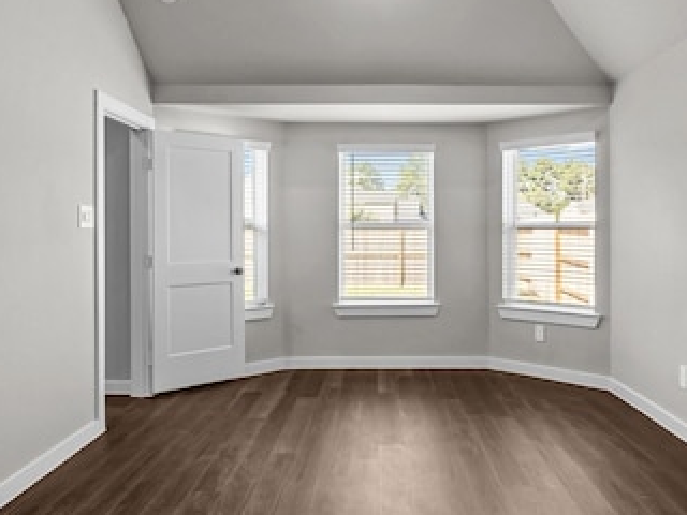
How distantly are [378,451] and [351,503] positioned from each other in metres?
0.70

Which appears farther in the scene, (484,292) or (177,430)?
(484,292)

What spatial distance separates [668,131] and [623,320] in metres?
1.43

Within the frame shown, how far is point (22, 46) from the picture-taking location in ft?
10.5

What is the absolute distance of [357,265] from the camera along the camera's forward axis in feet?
19.3

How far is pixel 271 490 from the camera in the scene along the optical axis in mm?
3198

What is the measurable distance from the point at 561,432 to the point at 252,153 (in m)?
3.27

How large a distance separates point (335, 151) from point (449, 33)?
5.27 feet

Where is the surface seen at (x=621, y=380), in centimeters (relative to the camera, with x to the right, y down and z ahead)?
(199, 87, 476)

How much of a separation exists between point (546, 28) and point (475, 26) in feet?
1.61

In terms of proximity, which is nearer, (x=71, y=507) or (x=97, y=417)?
(x=71, y=507)

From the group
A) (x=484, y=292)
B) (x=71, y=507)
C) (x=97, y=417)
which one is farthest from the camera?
(x=484, y=292)

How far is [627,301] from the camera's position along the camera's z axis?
460cm

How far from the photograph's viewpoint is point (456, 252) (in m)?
5.78

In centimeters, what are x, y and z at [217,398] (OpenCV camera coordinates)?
(-89, 100, 497)

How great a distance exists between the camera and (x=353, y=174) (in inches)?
229

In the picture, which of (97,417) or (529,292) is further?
(529,292)

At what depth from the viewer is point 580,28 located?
4.39m

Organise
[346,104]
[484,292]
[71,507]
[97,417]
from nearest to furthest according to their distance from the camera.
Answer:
[71,507] < [97,417] < [346,104] < [484,292]

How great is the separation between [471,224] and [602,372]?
1603mm

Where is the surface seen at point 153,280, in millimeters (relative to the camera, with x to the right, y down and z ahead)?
(-1347, 150, 4948)

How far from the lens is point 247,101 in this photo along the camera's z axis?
491 cm

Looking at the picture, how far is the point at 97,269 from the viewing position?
403 cm
